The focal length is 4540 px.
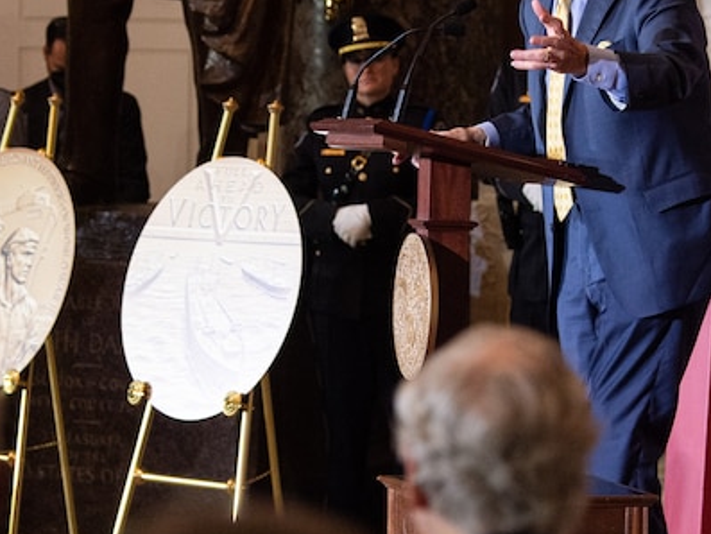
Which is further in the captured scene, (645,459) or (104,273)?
(104,273)

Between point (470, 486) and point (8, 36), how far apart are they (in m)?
17.8

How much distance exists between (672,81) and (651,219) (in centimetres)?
43

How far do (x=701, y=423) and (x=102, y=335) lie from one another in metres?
2.44

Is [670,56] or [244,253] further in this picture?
[244,253]

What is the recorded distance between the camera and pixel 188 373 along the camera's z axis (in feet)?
35.3

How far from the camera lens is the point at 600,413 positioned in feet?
26.3

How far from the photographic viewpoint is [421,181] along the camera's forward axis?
25.4 ft

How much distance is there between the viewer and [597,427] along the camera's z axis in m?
3.91

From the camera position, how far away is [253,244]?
34.8 feet

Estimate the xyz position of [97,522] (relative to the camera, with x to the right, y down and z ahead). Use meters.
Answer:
(-0.75, 0.74, 13.17)

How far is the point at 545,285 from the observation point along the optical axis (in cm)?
1296

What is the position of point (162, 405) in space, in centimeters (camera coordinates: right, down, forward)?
(-46, 33, 1077)

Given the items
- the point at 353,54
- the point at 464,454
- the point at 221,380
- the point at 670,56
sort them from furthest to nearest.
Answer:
the point at 353,54
the point at 221,380
the point at 670,56
the point at 464,454

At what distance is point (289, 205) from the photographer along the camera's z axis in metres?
10.5

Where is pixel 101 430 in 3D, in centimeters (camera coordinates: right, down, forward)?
(-74, 47, 1312)

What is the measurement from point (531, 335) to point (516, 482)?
0.78 ft

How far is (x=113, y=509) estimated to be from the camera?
13093mm

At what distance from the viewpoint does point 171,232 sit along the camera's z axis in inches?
436

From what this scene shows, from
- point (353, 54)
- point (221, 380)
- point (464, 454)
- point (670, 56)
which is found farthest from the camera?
point (353, 54)

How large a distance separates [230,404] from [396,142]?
3.16 m

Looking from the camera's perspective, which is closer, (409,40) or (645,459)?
(645,459)

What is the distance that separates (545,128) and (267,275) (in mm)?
2323
